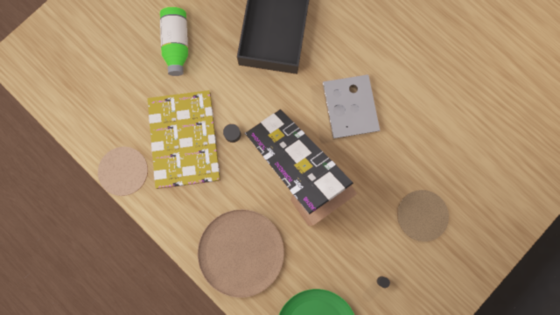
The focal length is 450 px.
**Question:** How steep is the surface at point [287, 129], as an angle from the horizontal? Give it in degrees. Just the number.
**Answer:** 39

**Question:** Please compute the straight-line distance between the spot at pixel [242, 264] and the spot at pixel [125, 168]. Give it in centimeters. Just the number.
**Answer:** 30

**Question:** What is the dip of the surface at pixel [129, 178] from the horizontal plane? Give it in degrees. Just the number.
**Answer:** 0

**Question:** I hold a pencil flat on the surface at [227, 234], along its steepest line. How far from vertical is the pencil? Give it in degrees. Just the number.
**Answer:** 90

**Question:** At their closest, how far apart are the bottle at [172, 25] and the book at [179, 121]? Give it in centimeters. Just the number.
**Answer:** 4

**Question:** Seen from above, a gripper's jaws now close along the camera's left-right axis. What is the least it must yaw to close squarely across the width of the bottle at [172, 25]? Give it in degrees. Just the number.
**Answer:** 5

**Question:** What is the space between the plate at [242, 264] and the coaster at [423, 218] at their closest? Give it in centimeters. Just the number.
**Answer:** 23

